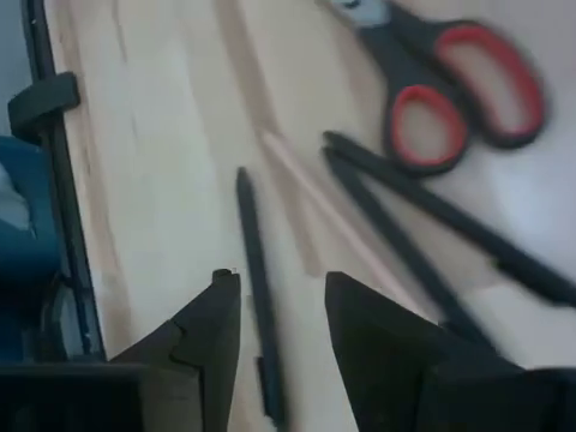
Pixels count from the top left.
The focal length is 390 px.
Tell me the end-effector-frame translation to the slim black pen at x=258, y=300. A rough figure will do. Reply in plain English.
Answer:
To bring the fingertips to the slim black pen at x=258, y=300, the gripper must move 0 inches left, 2 inches down and 3 inches forward.
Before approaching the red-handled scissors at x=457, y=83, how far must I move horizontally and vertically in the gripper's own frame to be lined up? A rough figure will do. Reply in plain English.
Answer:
The sideways and vertical offset from the gripper's axis to the red-handled scissors at x=457, y=83 is 4 inches right and 2 inches up.
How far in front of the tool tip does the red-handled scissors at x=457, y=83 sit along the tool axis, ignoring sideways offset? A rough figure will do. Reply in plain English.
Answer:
To be level with the red-handled scissors at x=457, y=83, the gripper must still advance 4 inches.
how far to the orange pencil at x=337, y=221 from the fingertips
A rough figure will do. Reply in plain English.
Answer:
The gap between the jaw tips and the orange pencil at x=337, y=221 is about 4 inches.
